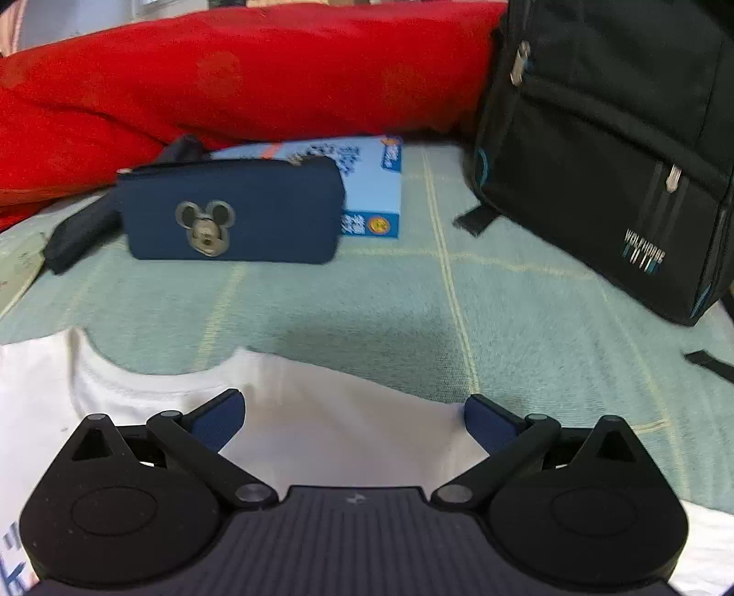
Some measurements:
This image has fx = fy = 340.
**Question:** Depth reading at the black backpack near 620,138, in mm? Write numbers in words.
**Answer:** One hundred ninety millimetres.

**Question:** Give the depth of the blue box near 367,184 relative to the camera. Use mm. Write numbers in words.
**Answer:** Two hundred eighty-one millimetres.

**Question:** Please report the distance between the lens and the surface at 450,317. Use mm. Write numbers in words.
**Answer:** Two hundred eighteen millimetres.

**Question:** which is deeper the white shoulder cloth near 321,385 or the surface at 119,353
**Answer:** The surface at 119,353.

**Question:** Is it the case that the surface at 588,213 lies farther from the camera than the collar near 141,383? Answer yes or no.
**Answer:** Yes.

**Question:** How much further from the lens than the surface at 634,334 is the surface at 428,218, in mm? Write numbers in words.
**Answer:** Eighty-four millimetres.

